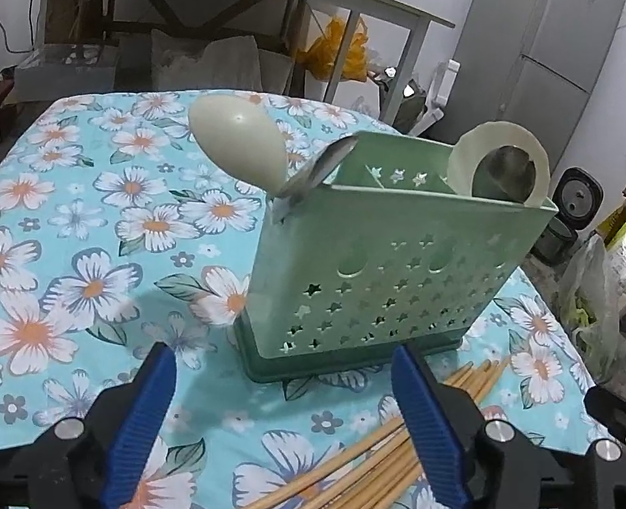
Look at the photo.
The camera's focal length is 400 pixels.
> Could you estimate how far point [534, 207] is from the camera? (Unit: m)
0.217 m from the camera.
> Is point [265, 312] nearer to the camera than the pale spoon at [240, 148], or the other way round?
The pale spoon at [240, 148], by the look of it.
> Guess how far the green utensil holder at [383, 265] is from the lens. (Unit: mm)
I'd say 204 mm.
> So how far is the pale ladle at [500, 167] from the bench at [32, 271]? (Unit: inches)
The distance is about 12.3 in.
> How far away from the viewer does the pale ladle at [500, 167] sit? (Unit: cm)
Around 20.4 cm.
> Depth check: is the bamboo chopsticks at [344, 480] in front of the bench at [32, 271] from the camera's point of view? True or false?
True
